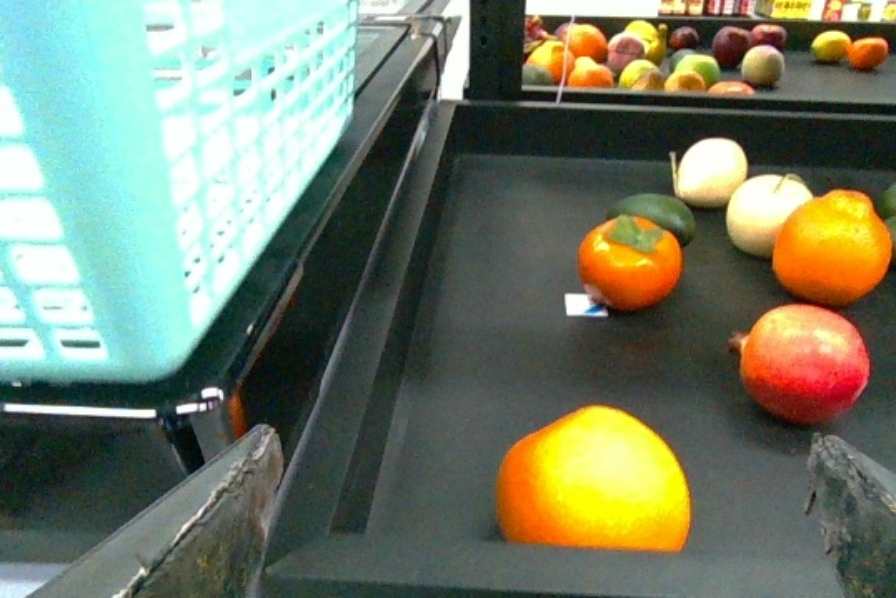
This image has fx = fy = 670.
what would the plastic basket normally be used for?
It's normally used for holding and carrying items such as groceries.
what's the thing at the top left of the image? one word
Basket
To center the teal basket at (154,142) on the gripper's axis, what sideways and vertical motion is required? In millimetres, please. Use a full sentence.
The planar move that aligns the end effector with the teal basket at (154,142) is 101mm left and 18mm up.
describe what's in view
A gripper's view of a black tray with assorted fruit on it, a teal plastic basket to the left and more fruit on a shelf behind.
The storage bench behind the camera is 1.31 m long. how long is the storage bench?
1.31 m
My fingers vs the large yellow-orange fruit at (595,482): how far apart, left to right? In millimetres, please. Use a full sentence.
Measured sideways from the fingers, the position of the large yellow-orange fruit at (595,482) is 44mm right.
How far is it, along the gripper's heading, from the fingertips to the large yellow-orange fruit at (595,482)? In millimetres, please. Use a full sentence.
In the gripper's forward direction, the gap from the tips to the large yellow-orange fruit at (595,482) measures 153mm.
